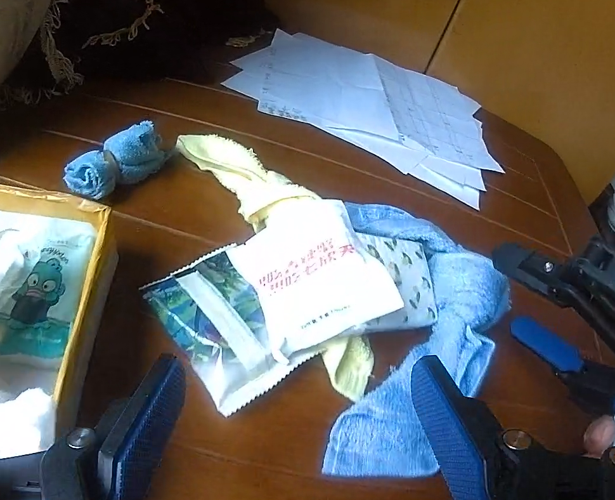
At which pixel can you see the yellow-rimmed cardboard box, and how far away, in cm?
(86, 224), 19.0 cm

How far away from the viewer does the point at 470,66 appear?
0.517 meters

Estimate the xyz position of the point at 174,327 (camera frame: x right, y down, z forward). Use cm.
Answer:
(-7.0, 4.1, 19.6)

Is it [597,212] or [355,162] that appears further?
[597,212]

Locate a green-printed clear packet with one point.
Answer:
(203, 313)

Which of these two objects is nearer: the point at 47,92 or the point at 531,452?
the point at 531,452

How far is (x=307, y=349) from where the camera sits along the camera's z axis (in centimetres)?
20.7

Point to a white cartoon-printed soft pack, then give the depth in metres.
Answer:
(42, 291), 0.166 metres

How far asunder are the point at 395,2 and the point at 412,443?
541 mm

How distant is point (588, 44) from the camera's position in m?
0.425

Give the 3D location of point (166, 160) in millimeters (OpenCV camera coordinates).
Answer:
(-106, -68, 277)

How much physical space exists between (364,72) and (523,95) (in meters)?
0.281

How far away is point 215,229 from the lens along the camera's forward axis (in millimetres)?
258

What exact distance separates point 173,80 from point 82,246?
0.800 feet

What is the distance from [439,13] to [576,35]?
225 mm

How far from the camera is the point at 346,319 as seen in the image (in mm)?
193

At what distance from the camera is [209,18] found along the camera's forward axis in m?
0.436

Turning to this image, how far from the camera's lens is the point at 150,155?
0.253 m

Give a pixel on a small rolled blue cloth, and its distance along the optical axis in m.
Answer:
(118, 161), 0.238 m

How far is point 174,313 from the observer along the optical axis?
19.7cm

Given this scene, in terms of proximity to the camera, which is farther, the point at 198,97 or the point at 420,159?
the point at 420,159

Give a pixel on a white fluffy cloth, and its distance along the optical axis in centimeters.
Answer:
(7, 412), 10.6 centimeters

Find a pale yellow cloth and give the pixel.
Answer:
(254, 183)
